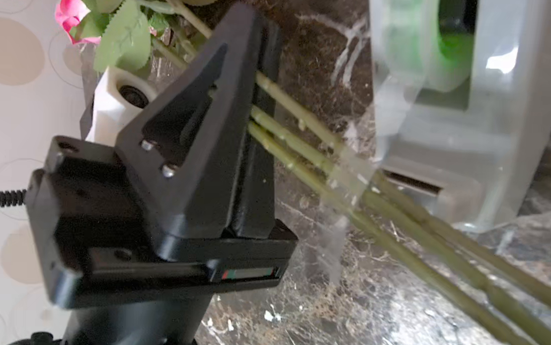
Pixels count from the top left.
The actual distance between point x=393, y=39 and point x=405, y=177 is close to 1.8 inches.
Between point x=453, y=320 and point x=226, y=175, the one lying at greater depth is point x=453, y=320.
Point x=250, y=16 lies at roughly 5.0 inches from the camera.
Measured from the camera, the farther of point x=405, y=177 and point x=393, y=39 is point x=405, y=177.
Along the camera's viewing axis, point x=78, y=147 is 5.5 inches out.
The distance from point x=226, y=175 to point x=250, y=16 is 2.2 inches.
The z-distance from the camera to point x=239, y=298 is 11.2 inches.
